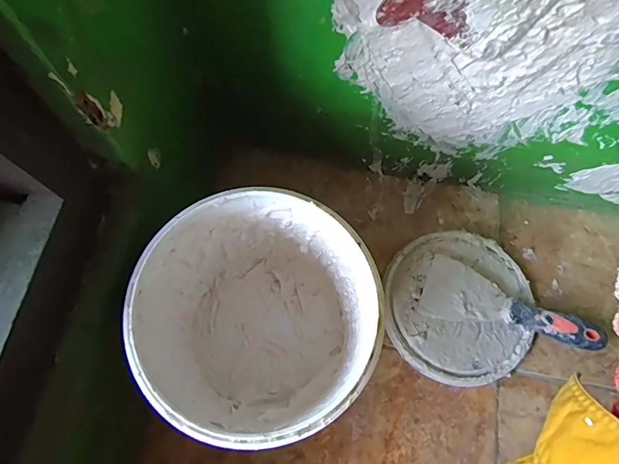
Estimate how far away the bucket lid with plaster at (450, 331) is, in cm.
48.0
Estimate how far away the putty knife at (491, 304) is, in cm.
46.4
